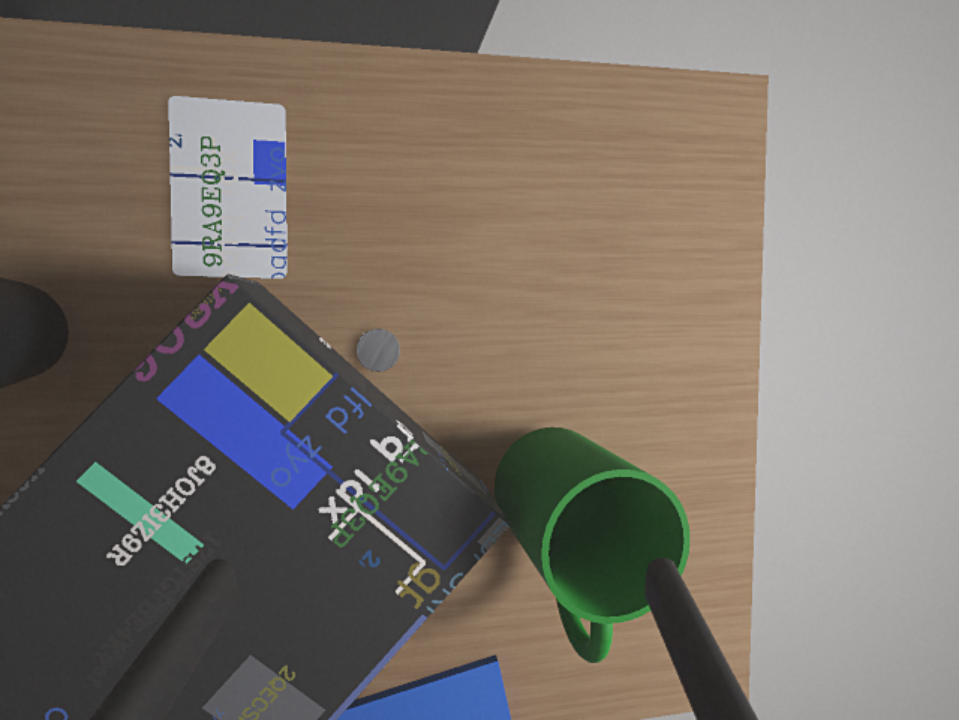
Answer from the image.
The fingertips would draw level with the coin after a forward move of 17.7 centimeters.
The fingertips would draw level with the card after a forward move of 17.9 centimeters.
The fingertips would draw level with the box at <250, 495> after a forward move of 9.3 centimeters.
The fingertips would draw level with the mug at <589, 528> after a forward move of 17.2 centimeters.
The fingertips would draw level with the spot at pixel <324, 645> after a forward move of 8.6 centimeters.
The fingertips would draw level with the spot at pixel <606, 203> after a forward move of 21.7 centimeters.
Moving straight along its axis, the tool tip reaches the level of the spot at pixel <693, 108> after 23.7 centimeters.
